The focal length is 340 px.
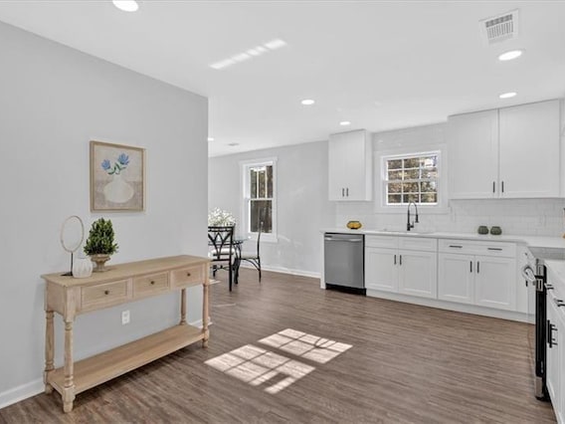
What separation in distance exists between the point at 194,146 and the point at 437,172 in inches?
143

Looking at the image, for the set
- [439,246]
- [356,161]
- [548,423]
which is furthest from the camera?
[356,161]

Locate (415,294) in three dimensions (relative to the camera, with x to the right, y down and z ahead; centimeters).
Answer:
(180, 112, 475)

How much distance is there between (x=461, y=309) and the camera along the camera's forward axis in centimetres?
446

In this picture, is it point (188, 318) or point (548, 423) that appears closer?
point (548, 423)

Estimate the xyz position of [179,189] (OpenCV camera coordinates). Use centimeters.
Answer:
(-106, -23, 351)

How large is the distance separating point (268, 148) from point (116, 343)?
5033mm

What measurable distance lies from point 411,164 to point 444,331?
2716mm

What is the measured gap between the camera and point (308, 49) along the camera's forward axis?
2733 mm

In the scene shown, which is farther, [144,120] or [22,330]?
[144,120]

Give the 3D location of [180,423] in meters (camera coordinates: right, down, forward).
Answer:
(-0.63, 1.31, 2.11)

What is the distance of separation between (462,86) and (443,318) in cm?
264

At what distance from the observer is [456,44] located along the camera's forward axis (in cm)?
268

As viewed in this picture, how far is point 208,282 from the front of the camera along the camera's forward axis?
10.8 feet

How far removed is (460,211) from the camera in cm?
504

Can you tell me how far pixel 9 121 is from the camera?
90.1 inches

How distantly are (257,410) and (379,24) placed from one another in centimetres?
272

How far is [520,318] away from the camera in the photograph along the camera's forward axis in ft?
13.4

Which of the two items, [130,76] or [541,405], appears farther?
[130,76]

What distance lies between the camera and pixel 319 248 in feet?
21.1

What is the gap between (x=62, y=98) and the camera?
8.46ft

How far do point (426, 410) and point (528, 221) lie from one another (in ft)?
11.0

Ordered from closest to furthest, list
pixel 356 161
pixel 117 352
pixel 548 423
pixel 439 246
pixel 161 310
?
pixel 548 423 < pixel 117 352 < pixel 161 310 < pixel 439 246 < pixel 356 161
